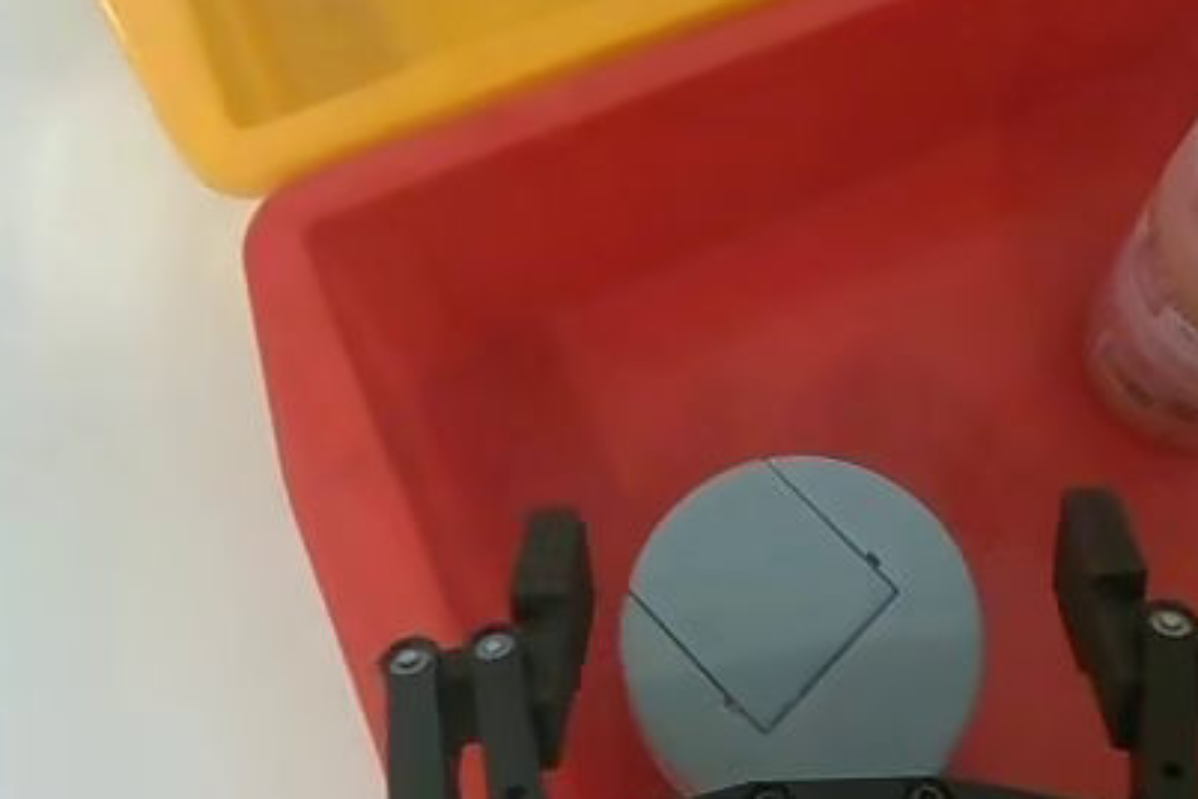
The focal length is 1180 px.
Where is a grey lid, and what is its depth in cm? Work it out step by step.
Position in the image: (803, 624)
Edge pixels: (620, 635), (979, 606)
Size in pixels = √((979 − 620)² + (635 − 606)²) = 360 px
Actual size ≈ 5.1 cm
Distance from the camera = focal length × actual size ÷ size in pixels = 1180 × 5.1 ÷ 360 = 16.7 cm
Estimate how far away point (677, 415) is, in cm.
25.0
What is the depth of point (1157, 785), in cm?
12.9
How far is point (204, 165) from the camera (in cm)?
20.0
